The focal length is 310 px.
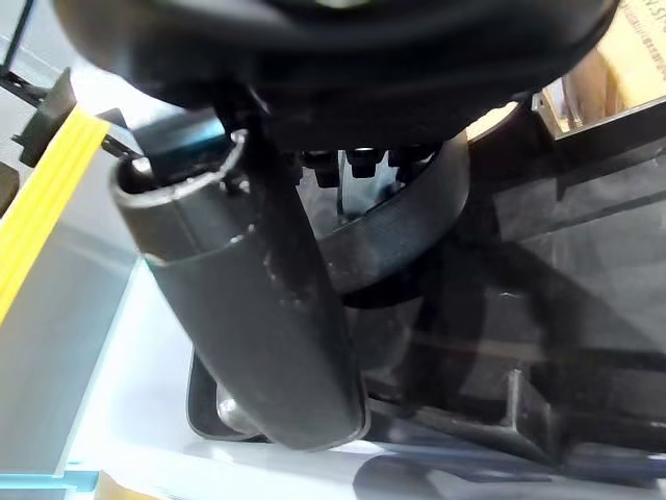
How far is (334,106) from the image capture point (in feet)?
0.187

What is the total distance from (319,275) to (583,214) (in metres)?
0.144

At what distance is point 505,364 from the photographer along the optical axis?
0.478 feet

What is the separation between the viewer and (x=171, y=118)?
5.2 centimetres

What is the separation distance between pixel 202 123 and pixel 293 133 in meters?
0.019

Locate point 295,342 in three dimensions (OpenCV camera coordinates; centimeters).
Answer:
(-0.7, 1.7, 6.4)

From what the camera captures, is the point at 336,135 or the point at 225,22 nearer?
the point at 225,22

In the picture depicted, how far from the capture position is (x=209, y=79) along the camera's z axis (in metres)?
0.050

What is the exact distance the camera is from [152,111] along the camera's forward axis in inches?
2.06

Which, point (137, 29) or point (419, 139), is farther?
point (419, 139)

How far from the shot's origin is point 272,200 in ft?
0.183

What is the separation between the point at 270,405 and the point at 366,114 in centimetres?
6.7

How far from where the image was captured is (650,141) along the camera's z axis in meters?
0.133

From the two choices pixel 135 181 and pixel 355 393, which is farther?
pixel 355 393

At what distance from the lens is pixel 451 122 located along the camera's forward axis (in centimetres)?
6.4

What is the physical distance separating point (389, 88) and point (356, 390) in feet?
0.218

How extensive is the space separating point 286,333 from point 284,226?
0.84 inches

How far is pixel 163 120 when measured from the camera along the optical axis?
0.172 ft

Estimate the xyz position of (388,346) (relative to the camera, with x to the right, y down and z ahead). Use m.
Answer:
(0.035, 0.053, 0.190)

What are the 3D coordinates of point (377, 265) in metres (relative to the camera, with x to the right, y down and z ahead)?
(0.021, 0.003, 0.141)

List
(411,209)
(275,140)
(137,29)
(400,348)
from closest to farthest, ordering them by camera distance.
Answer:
(137,29) → (275,140) → (411,209) → (400,348)

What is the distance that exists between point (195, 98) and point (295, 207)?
2.5 cm

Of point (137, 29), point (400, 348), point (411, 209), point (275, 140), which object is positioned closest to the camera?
point (137, 29)
